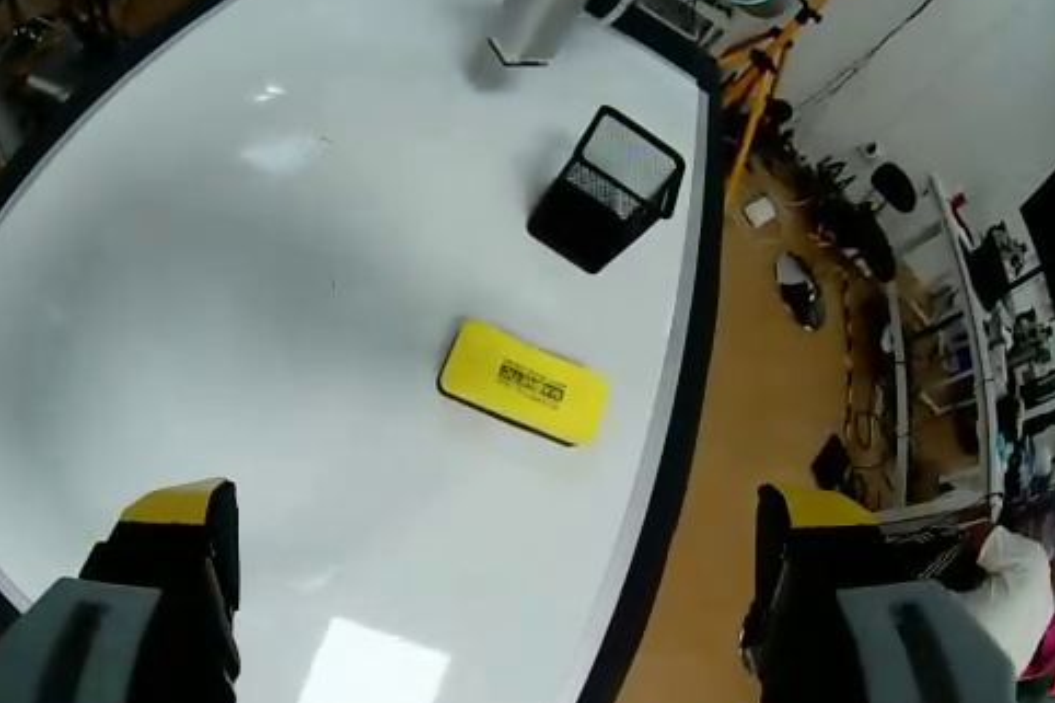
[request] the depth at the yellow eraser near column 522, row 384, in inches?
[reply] 11.4 inches
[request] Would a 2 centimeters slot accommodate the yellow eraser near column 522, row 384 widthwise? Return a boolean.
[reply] false
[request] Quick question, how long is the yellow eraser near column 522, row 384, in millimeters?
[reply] 108 millimeters
